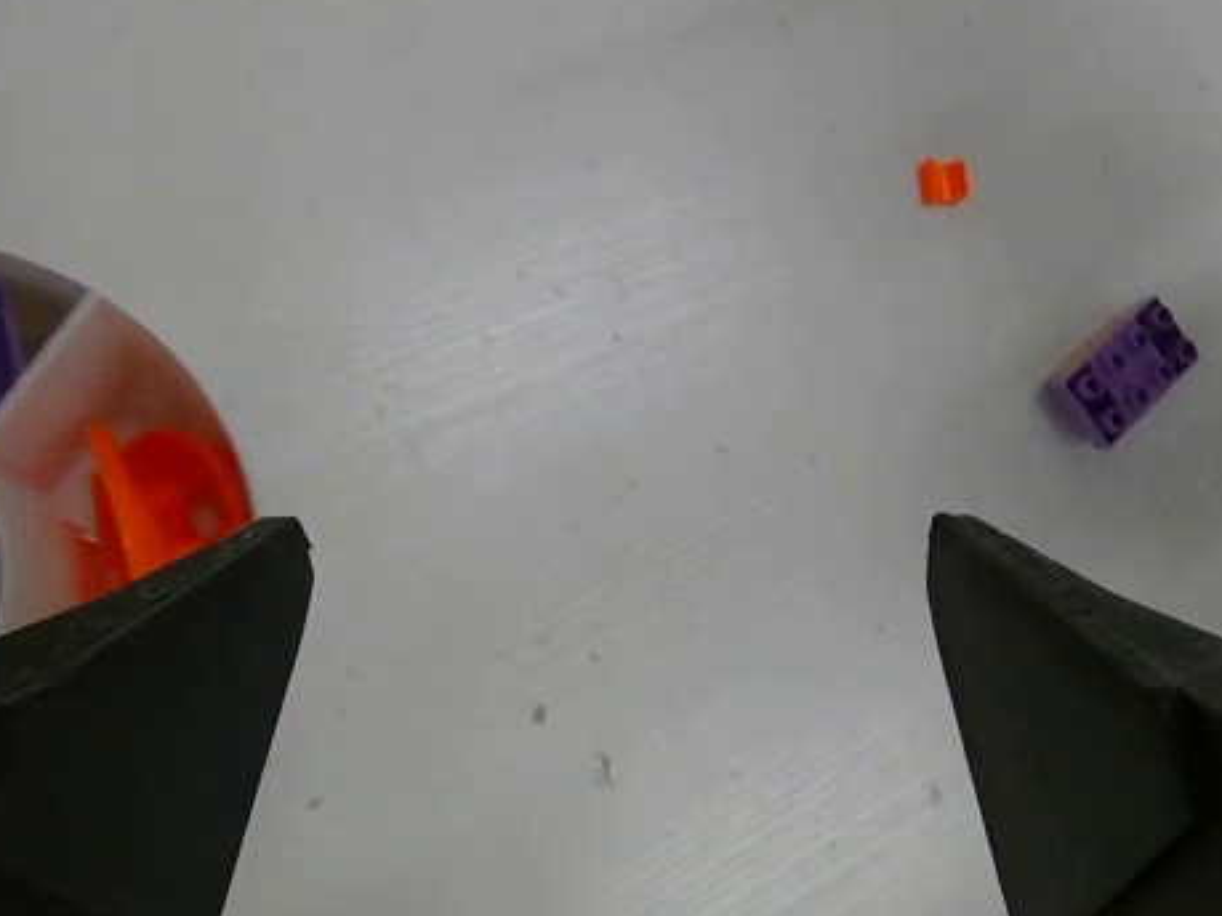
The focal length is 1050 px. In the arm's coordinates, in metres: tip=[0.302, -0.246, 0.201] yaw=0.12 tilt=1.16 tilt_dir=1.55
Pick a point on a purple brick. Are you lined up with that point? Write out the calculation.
Purple brick: at (1132, 363)
Where the gripper would land if lowered vertically: (451, 619)
Error right in the image ≈ 0.255 m
Error up in the image ≈ 0.098 m
Image right, in the arm's axes = (cos(yaw), sin(yaw)) = (cos(0.12), sin(0.12)) = (0.993, 0.120)
Image up, in the arm's axes = (-sin(yaw), cos(yaw)) = (-0.120, 0.993)
Move = error right × image right + error up × image up = 0.255 × (0.993, 0.120) + 0.098 × (-0.120, 0.993) = (0.241, 0.128) m
Goal = tip + move = (0.302, -0.246) + (0.241, 0.128) = (0.543, -0.118) m
Length of the move = √(0.241² + 0.128²) = 0.273 m
Lined up (within 0.02 m)? 0.273 ≥ 0.02, so no
